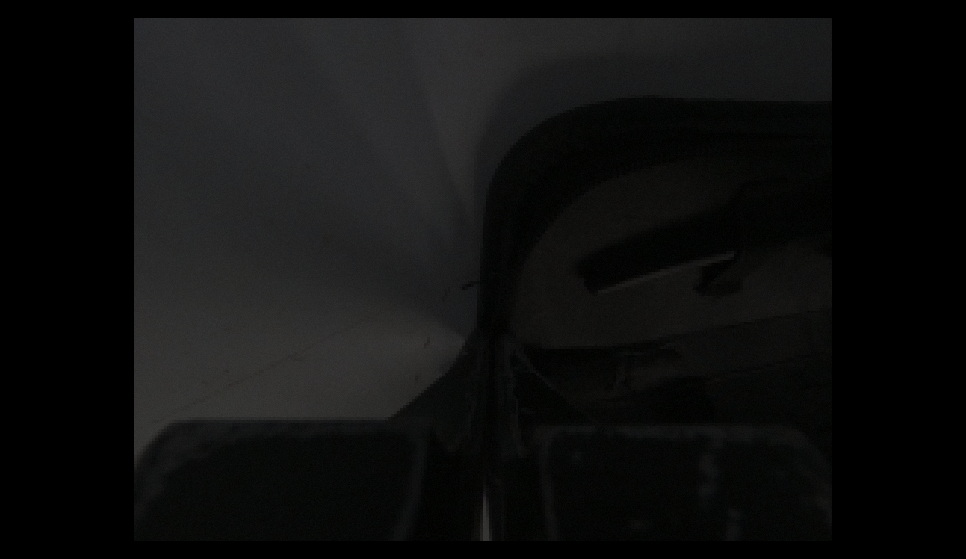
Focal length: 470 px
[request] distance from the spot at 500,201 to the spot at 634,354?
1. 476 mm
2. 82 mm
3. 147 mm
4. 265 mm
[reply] 2
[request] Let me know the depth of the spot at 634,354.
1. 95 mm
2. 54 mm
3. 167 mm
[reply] 3
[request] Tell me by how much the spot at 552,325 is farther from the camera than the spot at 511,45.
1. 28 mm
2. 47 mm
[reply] 2
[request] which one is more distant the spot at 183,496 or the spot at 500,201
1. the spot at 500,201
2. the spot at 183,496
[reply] 1
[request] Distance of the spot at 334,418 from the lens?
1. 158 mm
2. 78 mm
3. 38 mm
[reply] 1
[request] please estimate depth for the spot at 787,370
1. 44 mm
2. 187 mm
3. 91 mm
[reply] 2
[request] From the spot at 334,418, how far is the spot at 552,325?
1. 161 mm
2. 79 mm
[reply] 2
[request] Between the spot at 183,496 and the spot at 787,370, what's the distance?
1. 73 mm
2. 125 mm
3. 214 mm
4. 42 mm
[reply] 3
